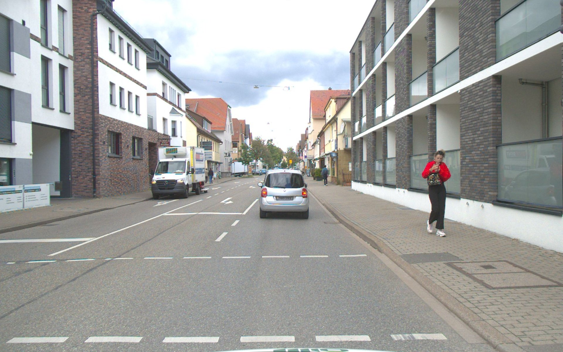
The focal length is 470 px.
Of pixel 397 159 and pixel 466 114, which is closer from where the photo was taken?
pixel 466 114

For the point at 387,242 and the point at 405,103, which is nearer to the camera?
the point at 387,242

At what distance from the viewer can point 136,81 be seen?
32296 mm

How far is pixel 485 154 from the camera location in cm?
1090

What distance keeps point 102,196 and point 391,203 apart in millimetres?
15581

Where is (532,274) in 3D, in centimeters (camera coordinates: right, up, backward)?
(322, -126, -618)

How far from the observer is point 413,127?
702 inches

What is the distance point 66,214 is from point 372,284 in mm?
14435

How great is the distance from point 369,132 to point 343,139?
15518 mm

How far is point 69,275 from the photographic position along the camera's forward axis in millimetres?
7157

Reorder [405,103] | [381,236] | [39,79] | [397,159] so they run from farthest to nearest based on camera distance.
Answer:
[39,79] > [397,159] > [405,103] > [381,236]

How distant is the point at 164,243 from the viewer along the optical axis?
33.8ft

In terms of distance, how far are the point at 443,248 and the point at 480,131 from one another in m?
3.94

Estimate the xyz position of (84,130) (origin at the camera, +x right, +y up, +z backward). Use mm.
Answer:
(-10906, 2205, -25611)

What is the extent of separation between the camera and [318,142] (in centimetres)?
6874

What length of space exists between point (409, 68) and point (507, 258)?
11.7m

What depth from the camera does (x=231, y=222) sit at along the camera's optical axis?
14.1 m

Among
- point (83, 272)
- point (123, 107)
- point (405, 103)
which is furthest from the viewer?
point (123, 107)

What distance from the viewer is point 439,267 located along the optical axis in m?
7.05

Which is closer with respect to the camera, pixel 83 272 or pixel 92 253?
pixel 83 272

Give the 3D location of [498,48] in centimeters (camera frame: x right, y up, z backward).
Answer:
(466, 261, -1040)

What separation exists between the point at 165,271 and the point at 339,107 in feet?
131

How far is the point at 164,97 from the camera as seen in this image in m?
41.3
